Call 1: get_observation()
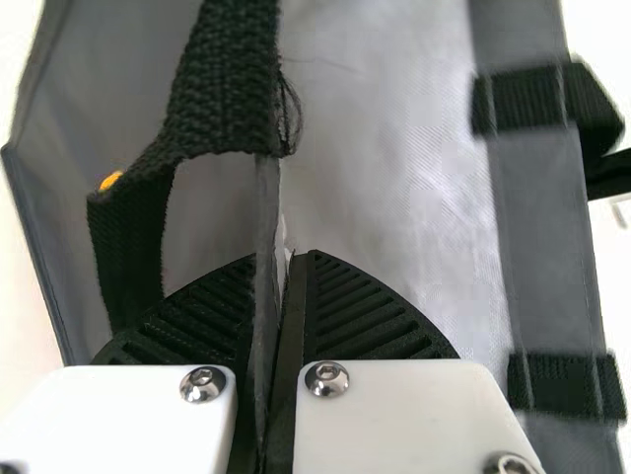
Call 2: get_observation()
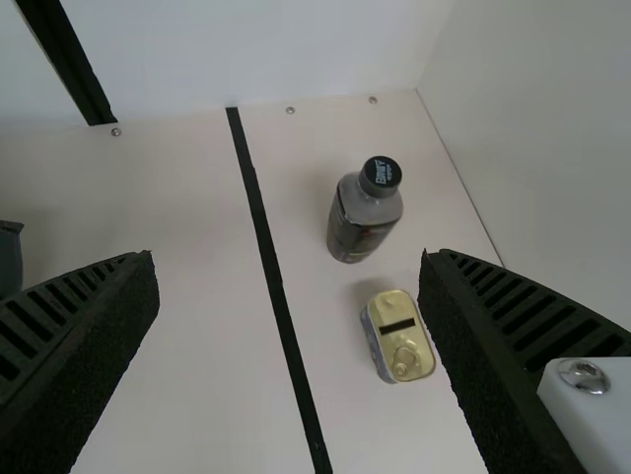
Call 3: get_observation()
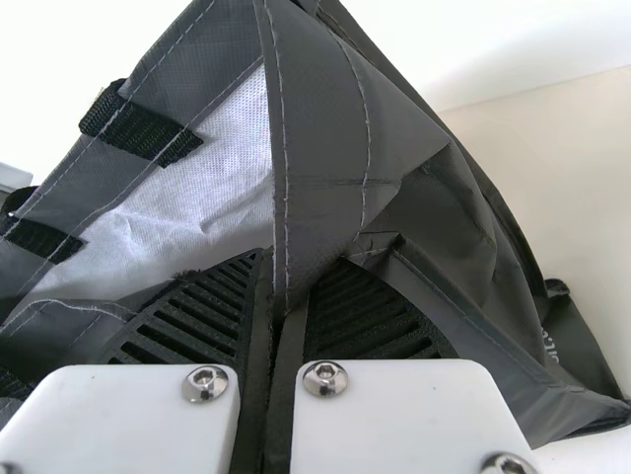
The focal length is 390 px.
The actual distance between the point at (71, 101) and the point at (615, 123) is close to 0.989 m.
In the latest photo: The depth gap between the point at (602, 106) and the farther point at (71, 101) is 0.469 m.
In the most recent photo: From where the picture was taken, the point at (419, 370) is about 0.069 m away.
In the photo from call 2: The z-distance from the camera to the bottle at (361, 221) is 0.401 m.
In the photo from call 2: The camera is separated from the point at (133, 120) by 0.561 m.
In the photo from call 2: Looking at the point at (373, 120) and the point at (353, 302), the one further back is the point at (373, 120).
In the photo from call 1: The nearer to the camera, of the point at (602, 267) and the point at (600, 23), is the point at (600, 23).
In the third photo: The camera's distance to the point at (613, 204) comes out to 0.355 m.
